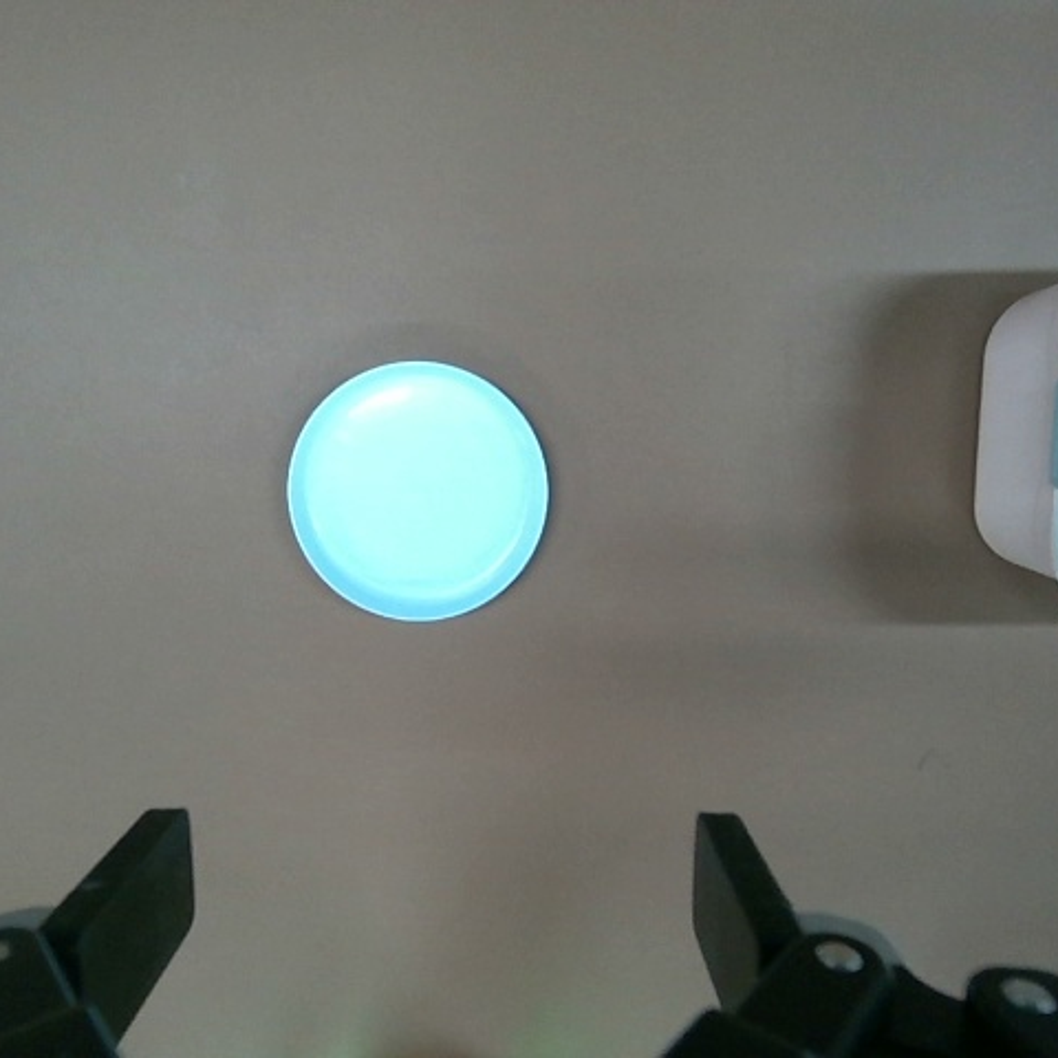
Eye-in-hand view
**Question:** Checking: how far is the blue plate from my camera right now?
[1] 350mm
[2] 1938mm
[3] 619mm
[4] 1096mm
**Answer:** [3] 619mm

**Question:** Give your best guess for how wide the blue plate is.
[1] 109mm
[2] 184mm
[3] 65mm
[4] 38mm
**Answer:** [2] 184mm

